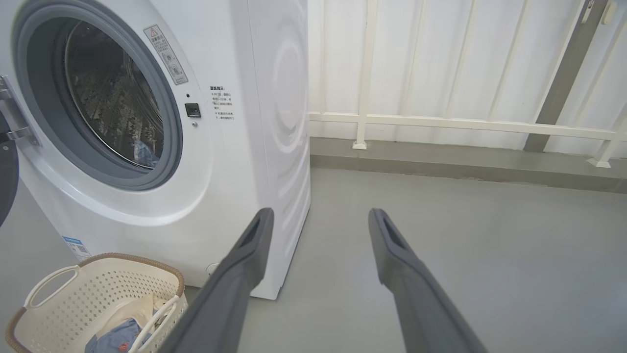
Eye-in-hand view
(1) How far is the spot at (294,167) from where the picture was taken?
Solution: Around 0.607 m.
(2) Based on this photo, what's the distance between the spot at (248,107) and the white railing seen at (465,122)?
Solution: Around 1.030 m.
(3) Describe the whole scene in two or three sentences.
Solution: A white front-loading washing machine stands on the left with its round door open, and a cream basket with brown trim holding some clothes sits on the floor in front of it. The floor is smooth and grey, and a white railing runs along a low ledge at the back. Two dark grey gripper fingers extend into view from the bottom.
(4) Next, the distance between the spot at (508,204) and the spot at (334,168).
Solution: Around 0.710 m.
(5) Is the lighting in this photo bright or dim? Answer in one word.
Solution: Bright
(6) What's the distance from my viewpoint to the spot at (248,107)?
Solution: Around 0.338 m.
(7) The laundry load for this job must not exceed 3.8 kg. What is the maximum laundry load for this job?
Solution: The maximum laundry load is 3.8 kg.
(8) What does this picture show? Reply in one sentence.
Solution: A gripper's two grey fingers reach toward the floor near an open white front-loading washing machine with a laundry basket in front of it.
